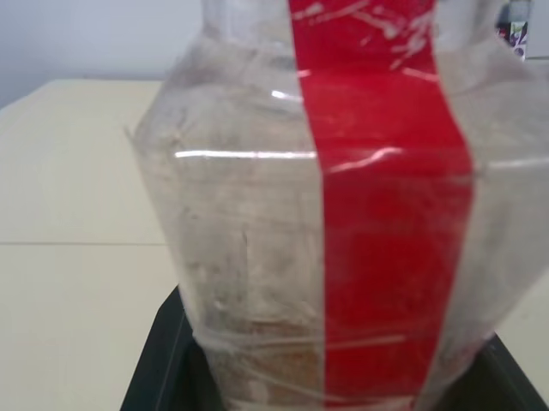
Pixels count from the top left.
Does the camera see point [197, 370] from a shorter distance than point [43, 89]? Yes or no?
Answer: Yes
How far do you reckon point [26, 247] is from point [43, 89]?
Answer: 39.5 cm
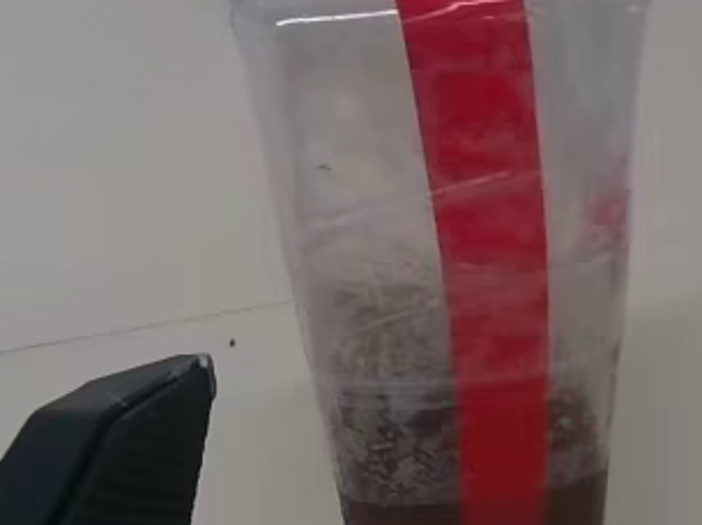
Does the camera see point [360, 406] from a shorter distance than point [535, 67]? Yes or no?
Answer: No
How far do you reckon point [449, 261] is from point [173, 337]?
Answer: 15.6 cm
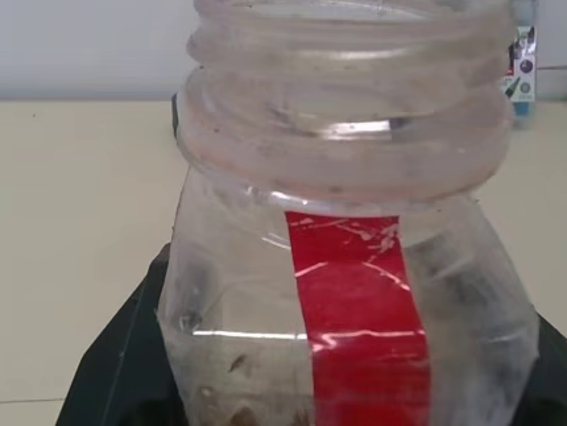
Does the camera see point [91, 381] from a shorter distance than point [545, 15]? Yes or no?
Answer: Yes
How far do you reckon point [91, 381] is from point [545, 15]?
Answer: 66.2 cm
